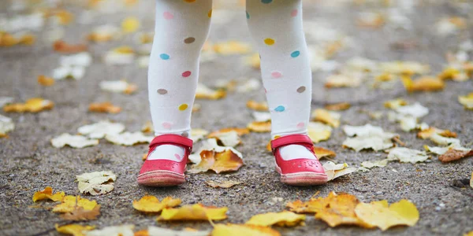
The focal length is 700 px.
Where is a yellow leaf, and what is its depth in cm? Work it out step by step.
Position in the image: (194, 213)
Endpoints: (158, 217), (225, 212)
Size in the image = sqrt((225 - 158)^2 + (217 - 212)^2) = 67 px
True size ≈ 8.1 cm
Distance = focal length * true size / size in the image = 700 * 8.1 / 67 = 84.6 cm
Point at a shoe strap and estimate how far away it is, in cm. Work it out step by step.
Position in the image: (292, 141)
Endpoints: (271, 142), (311, 141)
Size in the image = sqrt((311 - 271)^2 + (142 - 141)^2) = 40 px
True size ≈ 5.5 cm
Distance = focal length * true size / size in the image = 700 * 5.5 / 40 = 96.2 cm
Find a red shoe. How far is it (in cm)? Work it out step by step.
Position in the image: (165, 166)
Endpoints: (150, 185), (184, 138)
Size in the image = sqrt((184 - 150)^2 + (185 - 138)^2) = 58 px
True size ≈ 7.8 cm
Distance = focal length * true size / size in the image = 700 * 7.8 / 58 = 94.1 cm
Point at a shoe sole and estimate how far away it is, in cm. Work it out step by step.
Position in the image: (303, 178)
Endpoints: (281, 176), (327, 180)
Size in the image = sqrt((327 - 281)^2 + (180 - 176)^2) = 46 px
True size ≈ 6.1 cm
Distance = focal length * true size / size in the image = 700 * 6.1 / 46 = 92.8 cm
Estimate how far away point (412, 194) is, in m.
0.900
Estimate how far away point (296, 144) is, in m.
0.954
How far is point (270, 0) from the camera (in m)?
0.901
